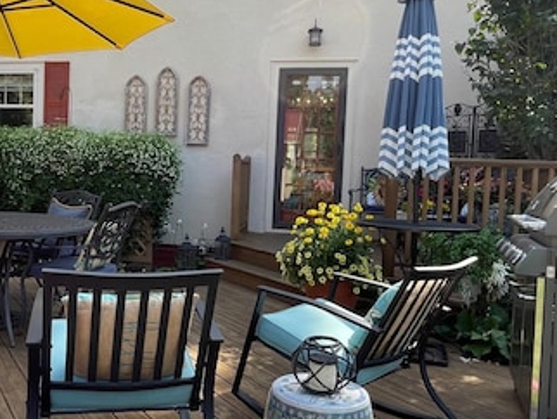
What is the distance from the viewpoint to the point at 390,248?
5001 mm

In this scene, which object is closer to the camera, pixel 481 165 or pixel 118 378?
pixel 118 378

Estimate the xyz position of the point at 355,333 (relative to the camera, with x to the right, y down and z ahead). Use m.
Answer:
(0.35, 0.58, 2.87)

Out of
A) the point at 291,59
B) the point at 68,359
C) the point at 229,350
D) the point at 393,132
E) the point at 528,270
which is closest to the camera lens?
the point at 68,359

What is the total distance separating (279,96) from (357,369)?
17.2 feet

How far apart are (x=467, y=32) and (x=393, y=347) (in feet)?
17.1

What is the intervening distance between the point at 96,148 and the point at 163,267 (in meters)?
1.64

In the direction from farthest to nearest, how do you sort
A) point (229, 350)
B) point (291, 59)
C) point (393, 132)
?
point (291, 59), point (393, 132), point (229, 350)

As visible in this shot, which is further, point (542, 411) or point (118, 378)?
point (542, 411)

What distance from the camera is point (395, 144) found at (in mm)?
4955

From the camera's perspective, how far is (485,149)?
21.4 ft

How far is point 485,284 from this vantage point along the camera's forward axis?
4294mm

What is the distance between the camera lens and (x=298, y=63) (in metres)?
7.21

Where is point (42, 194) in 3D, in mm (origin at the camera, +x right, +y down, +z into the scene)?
(-2720, -168, 6413)

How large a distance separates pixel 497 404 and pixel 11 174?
541 cm

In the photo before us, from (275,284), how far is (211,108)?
104 inches

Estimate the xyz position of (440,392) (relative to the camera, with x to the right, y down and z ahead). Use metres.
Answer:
(0.88, 1.02, 3.48)

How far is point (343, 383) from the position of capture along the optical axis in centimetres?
197

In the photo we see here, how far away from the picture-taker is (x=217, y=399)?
10.1 feet

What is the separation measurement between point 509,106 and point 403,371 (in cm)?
306

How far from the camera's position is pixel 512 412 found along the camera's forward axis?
3246mm

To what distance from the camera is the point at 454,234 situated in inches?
176

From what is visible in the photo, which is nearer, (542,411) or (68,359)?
(68,359)
